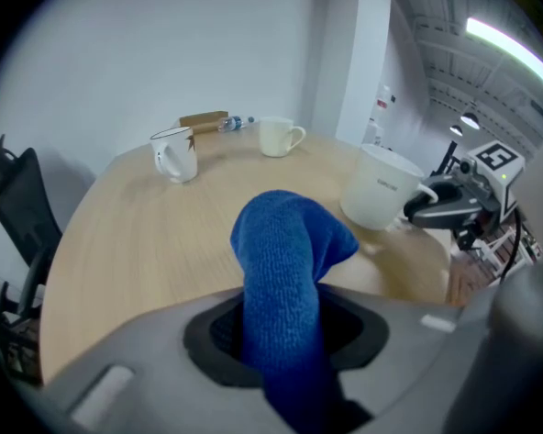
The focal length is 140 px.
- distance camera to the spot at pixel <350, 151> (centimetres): 44.1
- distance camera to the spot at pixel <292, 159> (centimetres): 33.6
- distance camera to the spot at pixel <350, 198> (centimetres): 17.9
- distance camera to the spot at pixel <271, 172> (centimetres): 27.7
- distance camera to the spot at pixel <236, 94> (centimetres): 59.1
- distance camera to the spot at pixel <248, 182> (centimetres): 24.8
